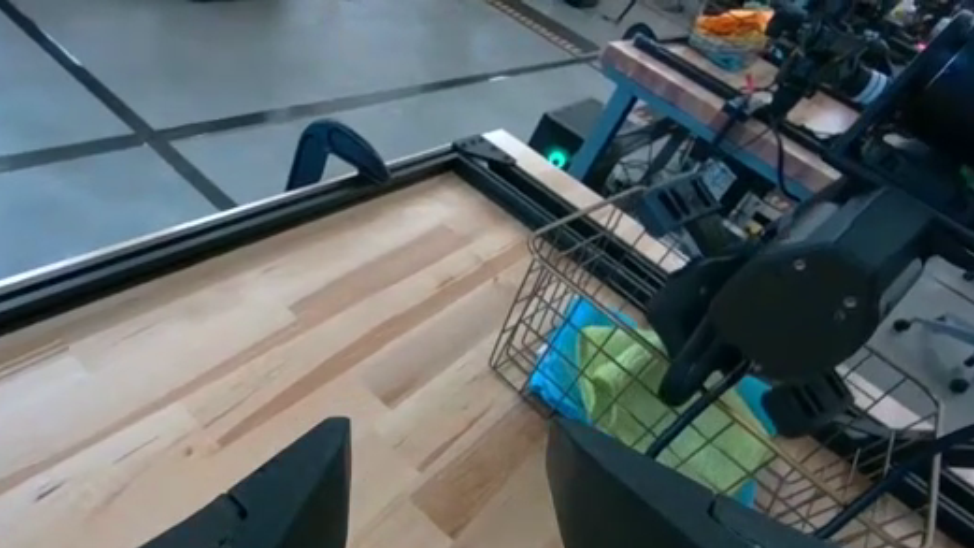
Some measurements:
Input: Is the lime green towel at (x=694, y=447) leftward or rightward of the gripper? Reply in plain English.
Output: Hmm, right.
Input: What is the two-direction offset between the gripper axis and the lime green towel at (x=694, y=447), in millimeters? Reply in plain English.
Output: It's 196 millimeters to the right and 161 millimeters down.
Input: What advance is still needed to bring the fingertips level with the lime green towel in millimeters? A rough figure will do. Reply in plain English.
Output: 281 millimeters more.
